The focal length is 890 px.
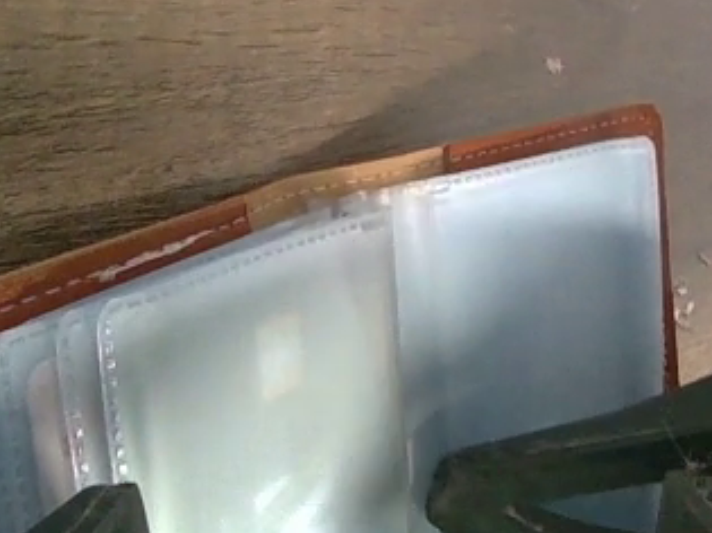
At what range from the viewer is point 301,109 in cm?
14.2

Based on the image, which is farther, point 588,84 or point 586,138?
point 588,84

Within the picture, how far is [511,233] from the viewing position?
0.156m

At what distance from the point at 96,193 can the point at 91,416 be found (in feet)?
0.094

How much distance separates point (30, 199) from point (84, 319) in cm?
1.7

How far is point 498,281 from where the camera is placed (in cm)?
15.7

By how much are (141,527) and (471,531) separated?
0.255 feet

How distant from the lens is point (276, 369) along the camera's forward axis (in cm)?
12.3

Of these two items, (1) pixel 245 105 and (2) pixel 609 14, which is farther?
(2) pixel 609 14

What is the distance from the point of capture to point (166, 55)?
11.9 centimetres

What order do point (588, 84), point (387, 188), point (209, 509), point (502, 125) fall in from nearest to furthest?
point (209, 509) → point (387, 188) → point (502, 125) → point (588, 84)

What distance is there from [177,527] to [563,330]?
8.4 centimetres

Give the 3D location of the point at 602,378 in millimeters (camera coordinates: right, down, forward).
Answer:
(49, 22, 174)

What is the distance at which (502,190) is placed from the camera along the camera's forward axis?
0.154 m

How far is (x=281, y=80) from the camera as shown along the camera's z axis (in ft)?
0.452

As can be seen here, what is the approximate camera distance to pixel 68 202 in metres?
0.109

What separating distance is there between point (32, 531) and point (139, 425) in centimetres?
2.4

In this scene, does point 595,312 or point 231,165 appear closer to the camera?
point 231,165

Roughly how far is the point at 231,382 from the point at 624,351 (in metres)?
0.090

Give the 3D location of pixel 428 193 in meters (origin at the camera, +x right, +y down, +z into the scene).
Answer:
(0.012, -0.012, 0.147)

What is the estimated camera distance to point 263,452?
0.402 ft

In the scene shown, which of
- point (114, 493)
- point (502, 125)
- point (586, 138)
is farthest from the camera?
point (502, 125)

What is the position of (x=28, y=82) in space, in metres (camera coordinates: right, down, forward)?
(-0.038, -0.022, 0.103)
